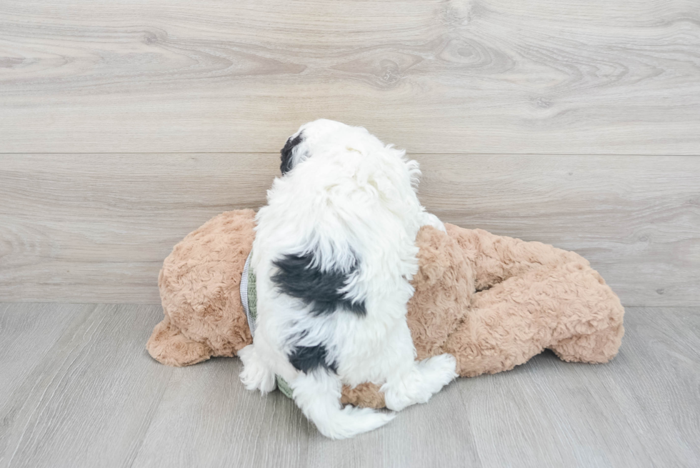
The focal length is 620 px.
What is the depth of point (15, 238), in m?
0.76
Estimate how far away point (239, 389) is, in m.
0.64
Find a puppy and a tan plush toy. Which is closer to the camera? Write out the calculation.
Puppy: pixel (339, 278), depth ≈ 51.4 cm
Tan plush toy: pixel (443, 309), depth ≈ 60.8 cm
Depths: 51.4 < 60.8
Answer: puppy
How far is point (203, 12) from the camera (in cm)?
64.6
